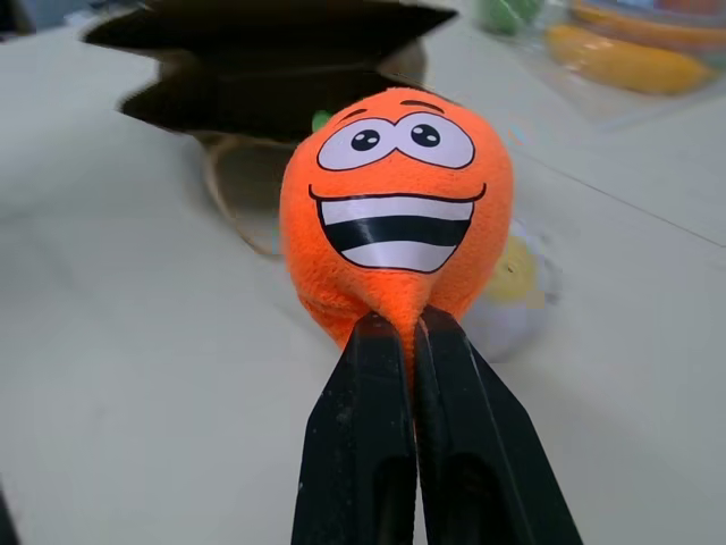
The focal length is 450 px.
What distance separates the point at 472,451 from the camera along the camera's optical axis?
5.9 cm

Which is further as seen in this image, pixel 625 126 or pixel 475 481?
pixel 625 126

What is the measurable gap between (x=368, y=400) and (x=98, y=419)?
21.2 cm

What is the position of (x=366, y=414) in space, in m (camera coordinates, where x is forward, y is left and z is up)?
(0.063, -0.002, -0.021)

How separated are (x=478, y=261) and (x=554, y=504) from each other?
0.212 feet

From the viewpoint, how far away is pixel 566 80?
0.46 m

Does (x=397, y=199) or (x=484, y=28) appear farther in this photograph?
(x=484, y=28)

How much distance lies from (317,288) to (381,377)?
4.1 cm

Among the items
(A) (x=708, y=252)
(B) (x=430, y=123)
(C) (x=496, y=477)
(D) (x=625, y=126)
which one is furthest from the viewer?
(D) (x=625, y=126)

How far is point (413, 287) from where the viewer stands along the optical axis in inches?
3.69

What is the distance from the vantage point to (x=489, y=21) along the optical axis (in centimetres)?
51.9

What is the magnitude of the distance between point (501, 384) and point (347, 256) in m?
0.04

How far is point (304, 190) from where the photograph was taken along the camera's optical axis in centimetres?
11.3

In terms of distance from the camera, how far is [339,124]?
0.409ft

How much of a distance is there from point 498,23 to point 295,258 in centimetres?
52.4

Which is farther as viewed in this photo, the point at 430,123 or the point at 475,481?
the point at 430,123

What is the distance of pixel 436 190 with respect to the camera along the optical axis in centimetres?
10.5

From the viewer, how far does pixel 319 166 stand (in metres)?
0.12

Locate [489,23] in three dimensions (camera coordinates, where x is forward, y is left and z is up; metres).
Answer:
(0.521, -0.158, 0.292)

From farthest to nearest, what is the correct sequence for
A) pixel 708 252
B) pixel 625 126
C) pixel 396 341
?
1. pixel 625 126
2. pixel 708 252
3. pixel 396 341

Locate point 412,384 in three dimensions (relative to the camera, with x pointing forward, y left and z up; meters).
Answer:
(0.078, -0.010, -0.020)

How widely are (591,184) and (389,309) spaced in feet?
1.03

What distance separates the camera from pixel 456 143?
11.5 centimetres
